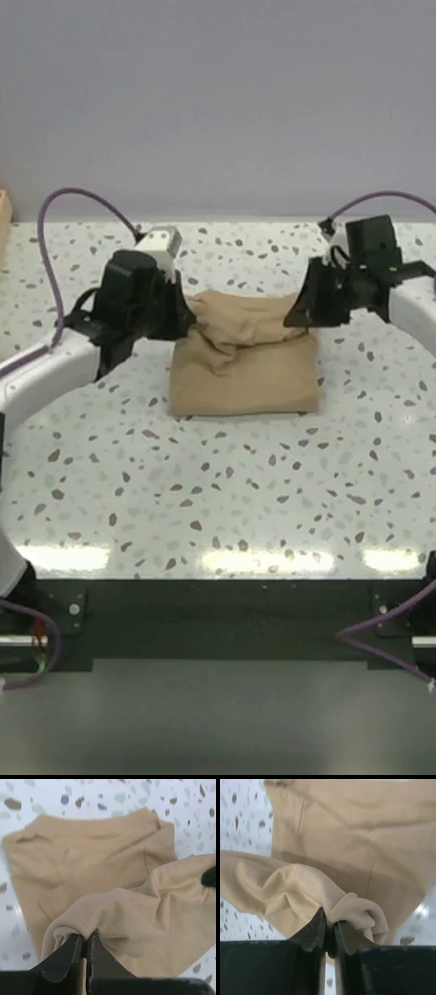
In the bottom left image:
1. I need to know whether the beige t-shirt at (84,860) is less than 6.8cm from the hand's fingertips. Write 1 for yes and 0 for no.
0
